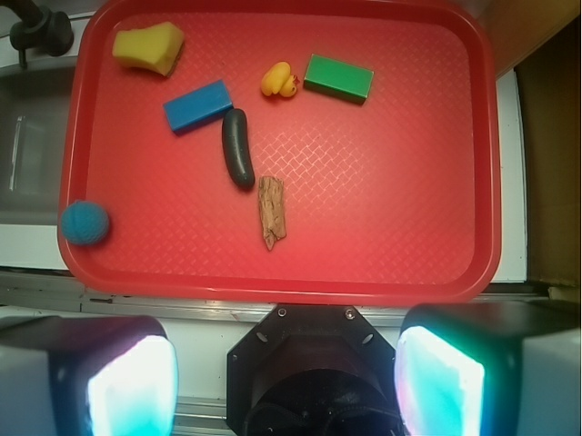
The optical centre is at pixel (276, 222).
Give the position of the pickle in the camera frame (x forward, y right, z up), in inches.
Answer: (11.0, -1.4, 2.7)
